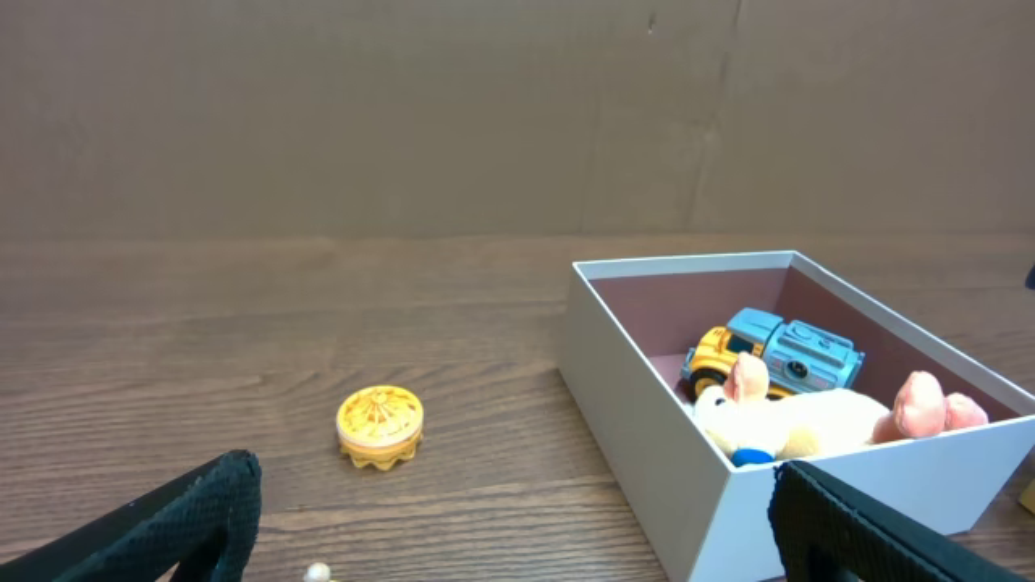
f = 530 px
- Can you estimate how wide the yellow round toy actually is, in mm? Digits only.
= 49
